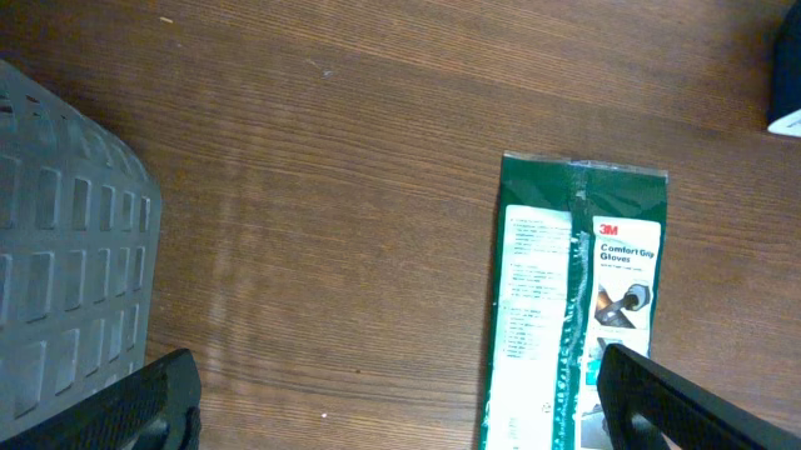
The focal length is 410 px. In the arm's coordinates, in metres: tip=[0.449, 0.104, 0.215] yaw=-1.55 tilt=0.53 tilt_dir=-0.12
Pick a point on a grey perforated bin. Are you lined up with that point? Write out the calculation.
Grey perforated bin: at (79, 189)
Where the gripper would land: (375, 288)
Offset right in the picture ≈ -0.149 m
Offset up in the picture ≈ 0.057 m
Picture right, in the arm's axes = (cos(yaw), sin(yaw)) = (cos(-1.55), sin(-1.55)) = (0.021, -1.000)
Picture up, in the arm's axes = (-sin(yaw), cos(yaw)) = (1.000, 0.021)
Move = offset right * picture right + offset up * picture up = -0.149 * (0.021, -1.000) + 0.057 * (1.000, 0.021) = (0.054, 0.150) m
Target = tip + move = (0.449, 0.104) + (0.054, 0.150) = (0.503, 0.254) m
Length of the move = sqrt(0.054^2 + 0.150^2) = 0.159 m
Lined up (within 0.02 m)? 0.159 >= 0.02, so no
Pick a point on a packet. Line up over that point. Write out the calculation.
Packet: at (582, 210)
Where the gripper would land: (375, 288)
Offset right in the picture ≈ 0.165 m
Offset up in the picture ≈ 0.065 m
Picture right, in the arm's axes = (cos(yaw), sin(yaw)) = (cos(-1.55), sin(-1.55)) = (0.021, -1.000)
Picture up, in the arm's axes = (-sin(yaw), cos(yaw)) = (1.000, 0.021)
Move = offset right * picture right + offset up * picture up = 0.165 * (0.021, -1.000) + 0.065 * (1.000, 0.021) = (0.068, -0.164) m
Target = tip + move = (0.449, 0.104) + (0.068, -0.164) = (0.517, -0.060) m
Length of the move = sqrt(0.068^2 + (-0.164)^2) = 0.178 m
Lined up before moving (within 0.02 m)? 0.178 >= 0.02, so no
